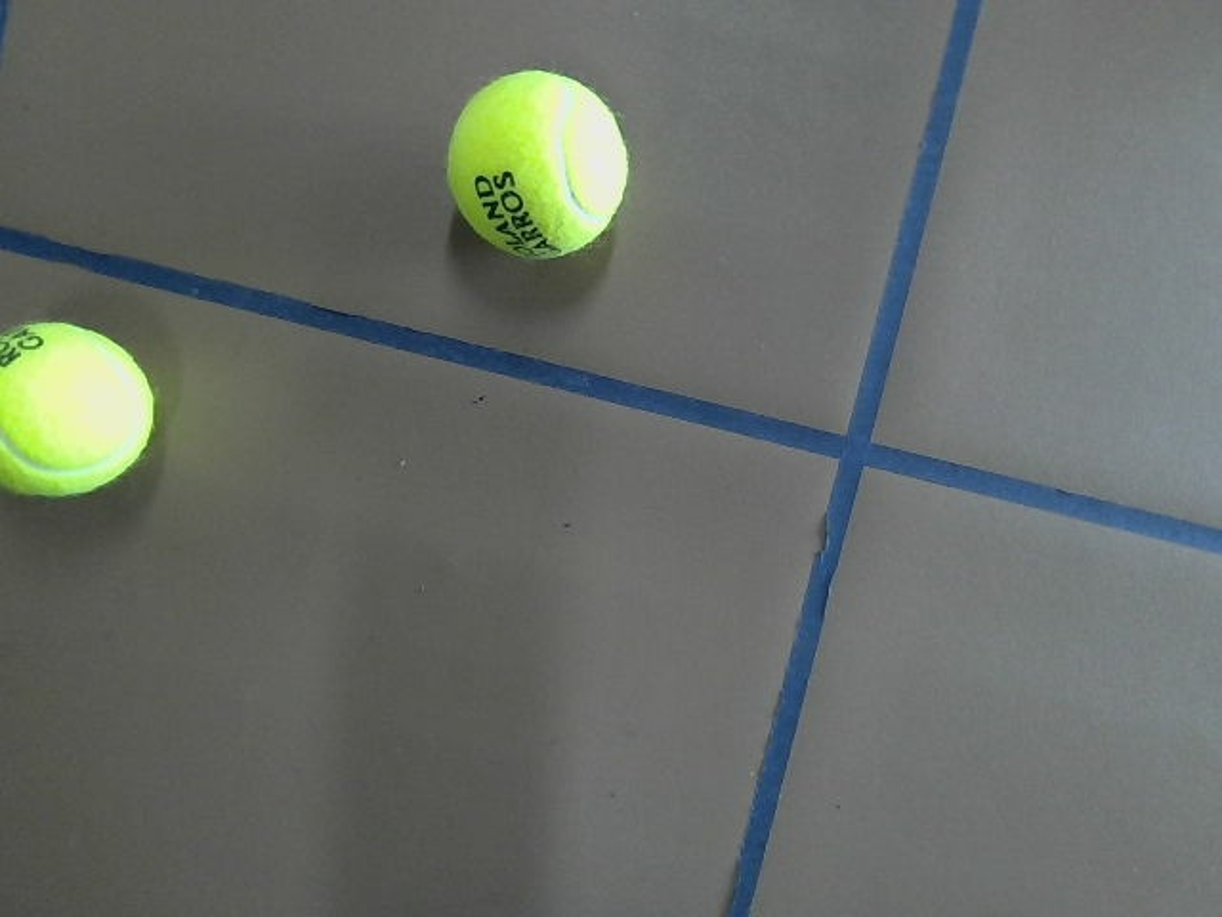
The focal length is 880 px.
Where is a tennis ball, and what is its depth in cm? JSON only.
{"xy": [537, 170], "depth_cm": 31.0}
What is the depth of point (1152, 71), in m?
0.369
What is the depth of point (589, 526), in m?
0.373
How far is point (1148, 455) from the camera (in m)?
0.368
